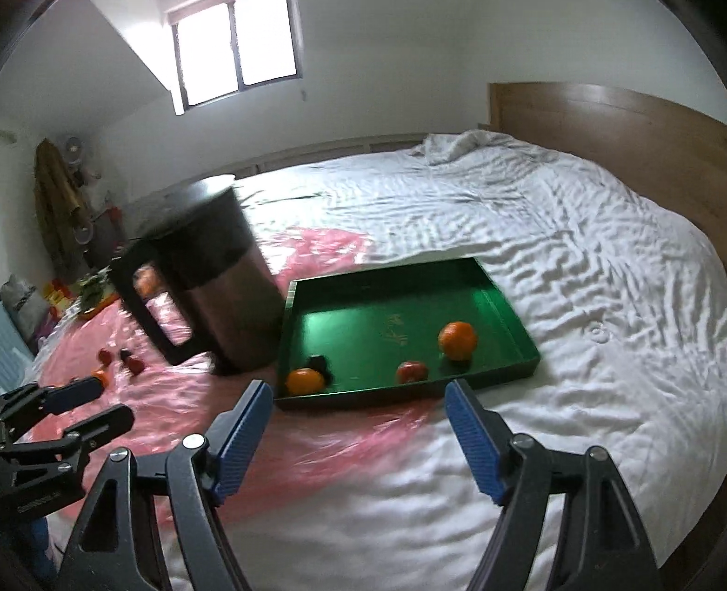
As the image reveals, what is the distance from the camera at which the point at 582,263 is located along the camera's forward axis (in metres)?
0.406

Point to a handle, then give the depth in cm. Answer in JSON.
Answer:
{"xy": [148, 319], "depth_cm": 23.0}

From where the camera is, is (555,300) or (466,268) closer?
(555,300)

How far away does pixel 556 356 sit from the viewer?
28.9 centimetres

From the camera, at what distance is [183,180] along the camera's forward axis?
1738mm

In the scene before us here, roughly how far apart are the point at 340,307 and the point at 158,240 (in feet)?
0.891

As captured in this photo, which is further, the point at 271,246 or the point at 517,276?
the point at 271,246

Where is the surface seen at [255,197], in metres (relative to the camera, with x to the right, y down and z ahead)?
(-0.417, -0.385, 1.011)

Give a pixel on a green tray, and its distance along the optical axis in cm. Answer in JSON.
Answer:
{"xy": [502, 316], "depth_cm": 36.4}

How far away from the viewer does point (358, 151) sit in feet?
6.148

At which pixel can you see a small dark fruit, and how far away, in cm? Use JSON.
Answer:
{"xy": [318, 363], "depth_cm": 32.1}

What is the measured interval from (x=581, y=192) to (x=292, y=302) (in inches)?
30.86

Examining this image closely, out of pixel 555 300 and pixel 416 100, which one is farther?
pixel 416 100

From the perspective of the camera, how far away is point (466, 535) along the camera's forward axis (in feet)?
0.486

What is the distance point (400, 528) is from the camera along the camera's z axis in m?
0.162

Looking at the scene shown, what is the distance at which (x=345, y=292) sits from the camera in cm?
45.5

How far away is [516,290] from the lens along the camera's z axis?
40.1cm

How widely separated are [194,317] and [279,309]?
0.119 m

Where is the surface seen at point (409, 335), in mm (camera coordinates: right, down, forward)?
(59, 51, 367)

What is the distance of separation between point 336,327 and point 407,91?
199.4 centimetres

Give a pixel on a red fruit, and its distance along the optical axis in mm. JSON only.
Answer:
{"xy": [412, 371], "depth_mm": 290}
